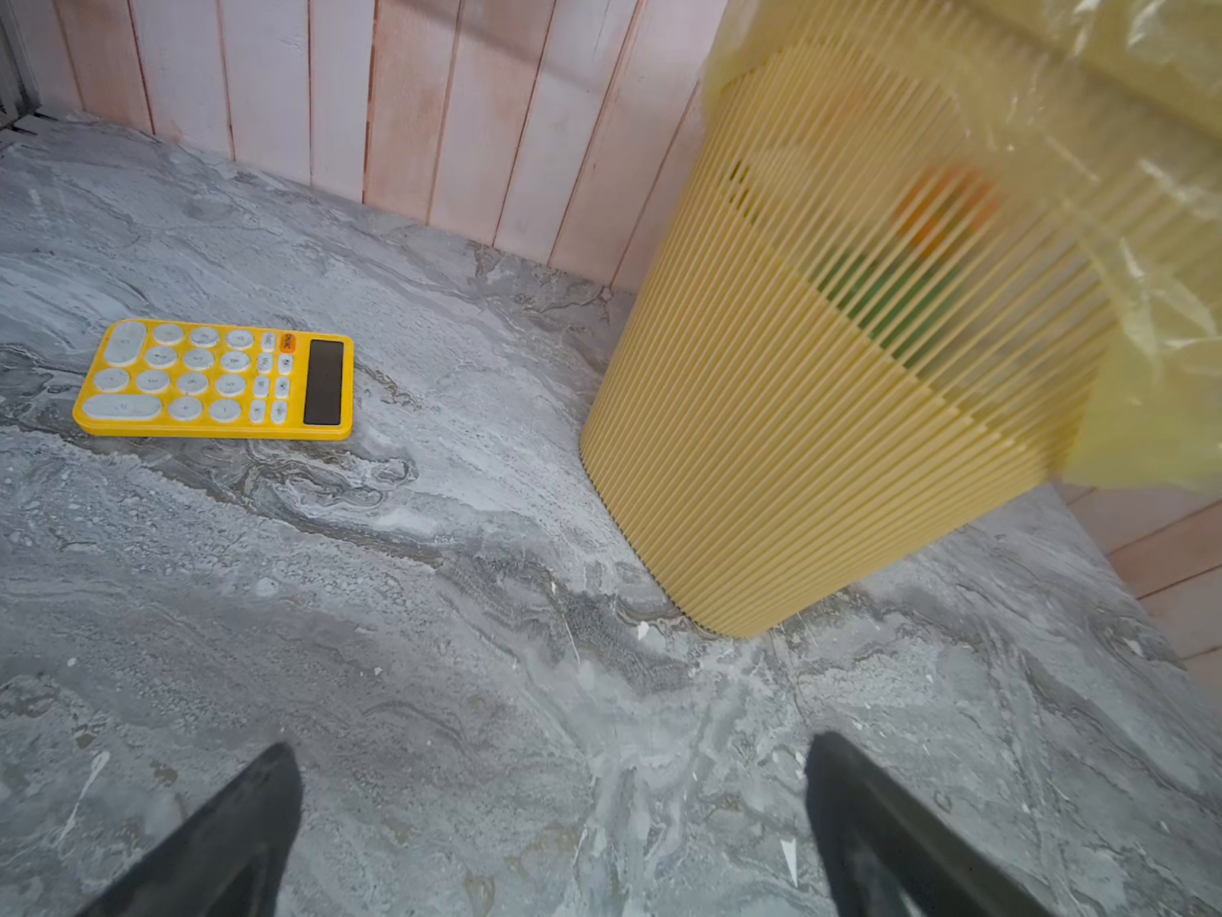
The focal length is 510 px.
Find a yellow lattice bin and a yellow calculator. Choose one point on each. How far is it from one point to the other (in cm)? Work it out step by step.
Yellow lattice bin: at (861, 351), depth ≈ 20.0 cm
Yellow calculator: at (179, 377), depth ≈ 30.1 cm
Gap across the image ≈ 34.0 cm
Depth gap = 30.1 − 20.0 = 10.1 cm
Distance = √(gap across the image² + depth gap²) = √(34.0² + 10.1²) = 35.5 cm
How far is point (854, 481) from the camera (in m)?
0.22
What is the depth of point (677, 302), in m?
0.27
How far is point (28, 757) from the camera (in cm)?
19.7
